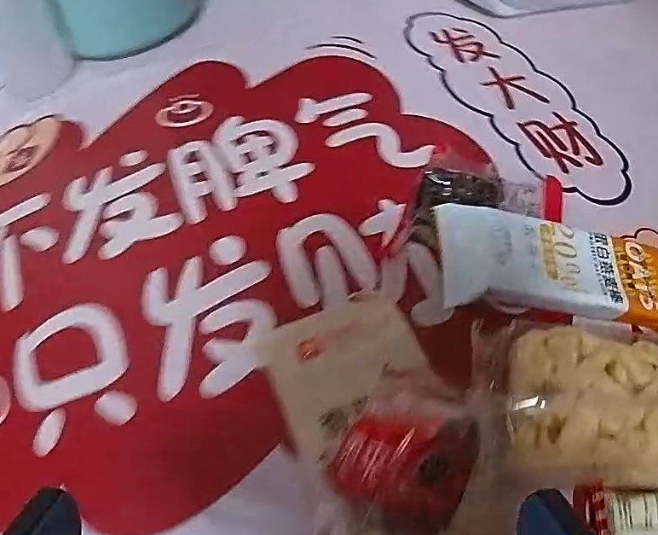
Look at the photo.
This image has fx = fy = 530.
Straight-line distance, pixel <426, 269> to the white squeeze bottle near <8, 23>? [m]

0.334

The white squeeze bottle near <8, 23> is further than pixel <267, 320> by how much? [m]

0.077

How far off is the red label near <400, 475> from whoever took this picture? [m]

0.140

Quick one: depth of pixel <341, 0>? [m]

0.397

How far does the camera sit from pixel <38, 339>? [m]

0.222

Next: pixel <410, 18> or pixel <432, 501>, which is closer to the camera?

pixel <432, 501>

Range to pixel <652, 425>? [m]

0.160

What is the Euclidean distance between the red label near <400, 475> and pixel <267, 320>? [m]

0.102

